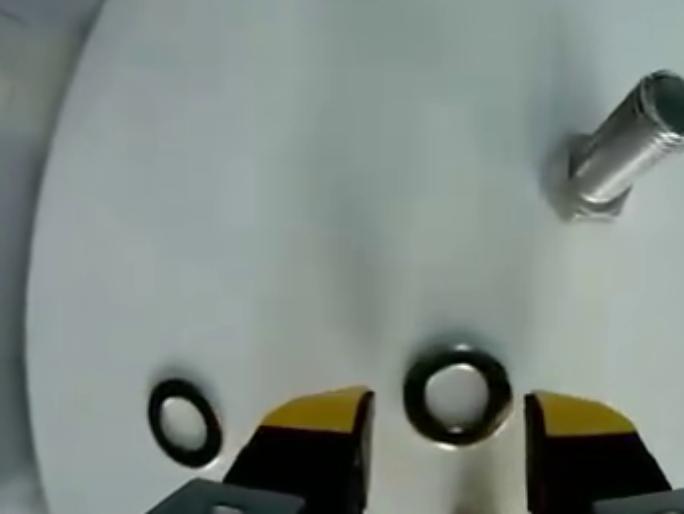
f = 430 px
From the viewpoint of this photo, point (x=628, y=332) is 12 cm away.
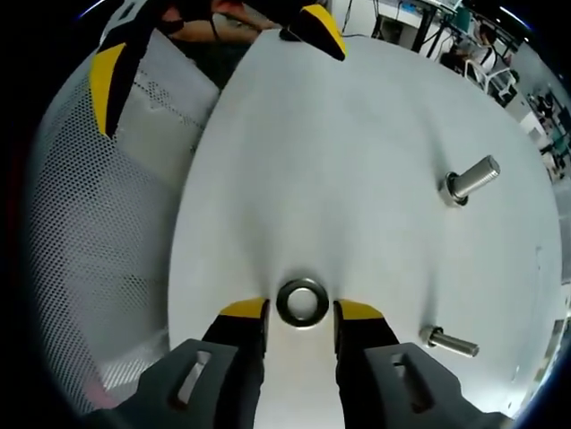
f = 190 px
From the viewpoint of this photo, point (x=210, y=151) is 17 cm away.
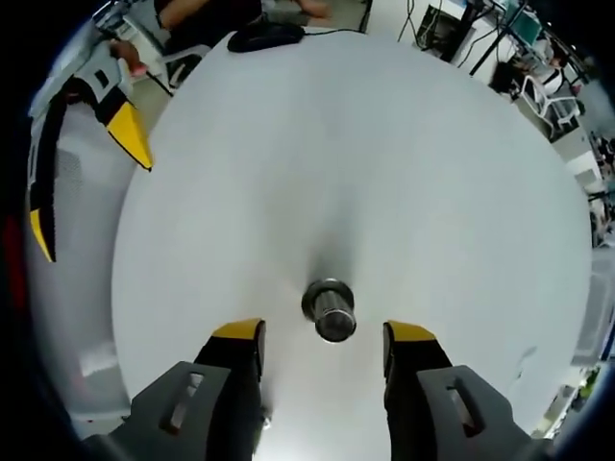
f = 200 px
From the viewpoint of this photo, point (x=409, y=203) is 16 cm away.
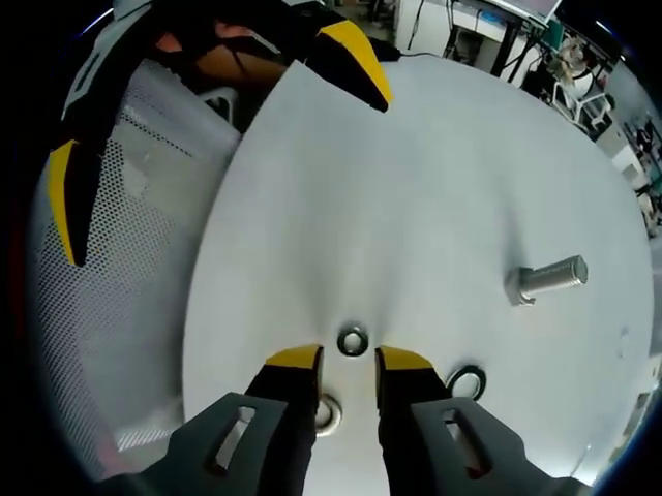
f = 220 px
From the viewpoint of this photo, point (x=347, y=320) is 13 cm away.
